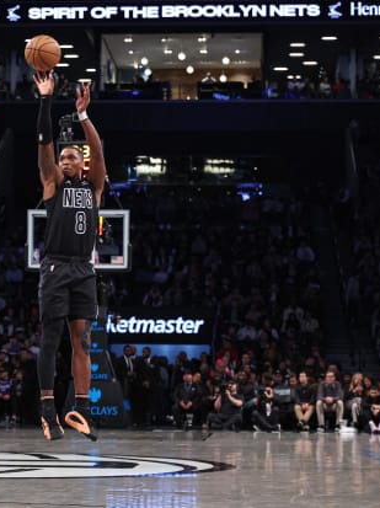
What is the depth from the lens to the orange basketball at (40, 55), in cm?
842.2
